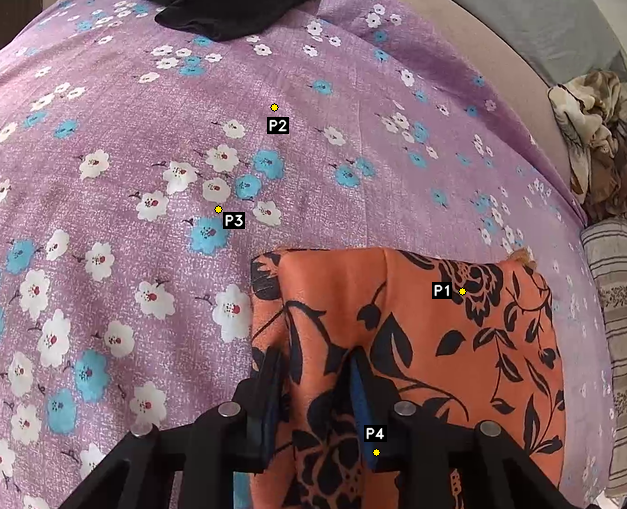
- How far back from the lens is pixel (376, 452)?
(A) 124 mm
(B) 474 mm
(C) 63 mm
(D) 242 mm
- C
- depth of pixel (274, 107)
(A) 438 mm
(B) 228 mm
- B
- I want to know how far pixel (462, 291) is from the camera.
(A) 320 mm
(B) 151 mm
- B
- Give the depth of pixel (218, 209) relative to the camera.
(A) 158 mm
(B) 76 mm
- A
